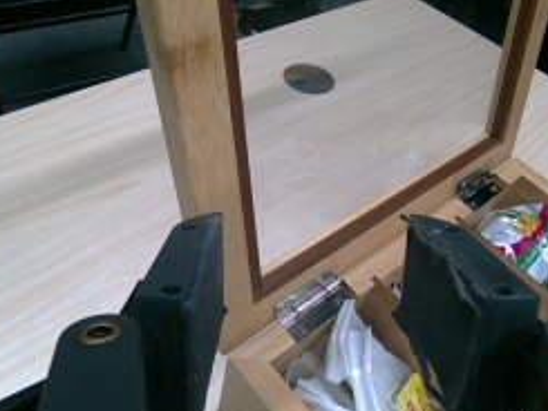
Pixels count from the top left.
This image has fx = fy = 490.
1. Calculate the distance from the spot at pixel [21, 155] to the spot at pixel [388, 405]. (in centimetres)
30.0
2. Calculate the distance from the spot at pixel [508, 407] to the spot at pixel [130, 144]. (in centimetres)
34.0
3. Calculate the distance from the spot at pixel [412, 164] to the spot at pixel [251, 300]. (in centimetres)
11.5
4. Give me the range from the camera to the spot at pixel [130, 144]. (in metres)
0.373
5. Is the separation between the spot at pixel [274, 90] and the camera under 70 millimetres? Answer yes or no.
no
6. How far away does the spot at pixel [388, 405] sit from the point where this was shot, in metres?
0.196
